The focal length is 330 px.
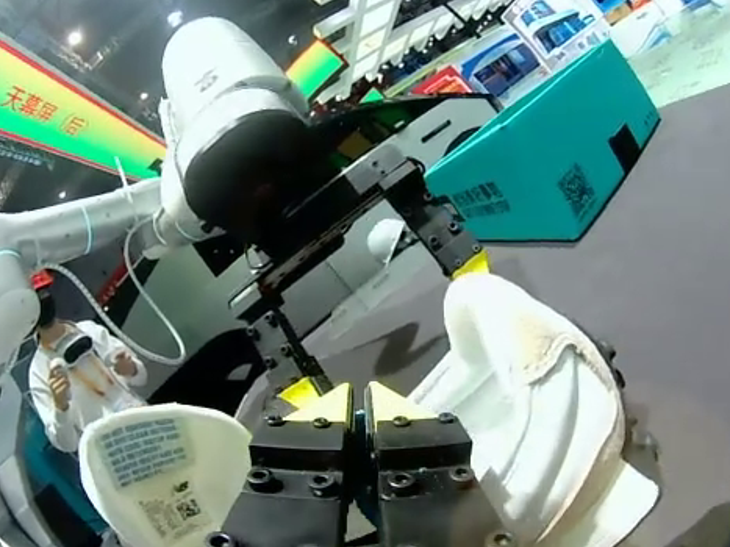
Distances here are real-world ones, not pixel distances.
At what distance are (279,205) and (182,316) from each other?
107.37 inches

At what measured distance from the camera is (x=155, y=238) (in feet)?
1.834

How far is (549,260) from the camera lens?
1.017 feet

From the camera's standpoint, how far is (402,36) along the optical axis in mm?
6408

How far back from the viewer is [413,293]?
571 millimetres

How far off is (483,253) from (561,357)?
7.5 cm

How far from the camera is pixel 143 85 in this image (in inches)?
170.24

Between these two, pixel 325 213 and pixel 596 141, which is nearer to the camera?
pixel 325 213

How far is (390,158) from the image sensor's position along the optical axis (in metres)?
0.167

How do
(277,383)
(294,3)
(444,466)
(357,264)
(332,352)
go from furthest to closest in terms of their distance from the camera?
(294,3) → (357,264) → (332,352) → (277,383) → (444,466)

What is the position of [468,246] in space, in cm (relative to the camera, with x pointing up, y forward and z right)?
(1.3, 15.3, 4.9)

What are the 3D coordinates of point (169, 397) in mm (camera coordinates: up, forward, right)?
(-1066, 2325, -1652)

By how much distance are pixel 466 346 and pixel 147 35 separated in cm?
642.6

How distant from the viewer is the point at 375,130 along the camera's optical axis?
257.0 cm

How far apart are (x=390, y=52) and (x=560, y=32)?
3976mm

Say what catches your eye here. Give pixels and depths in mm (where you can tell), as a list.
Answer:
- heel wall (526,393): 81 mm
- labelled tongue (168,471)

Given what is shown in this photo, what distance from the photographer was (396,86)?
22.463ft

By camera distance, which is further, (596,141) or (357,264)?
(357,264)
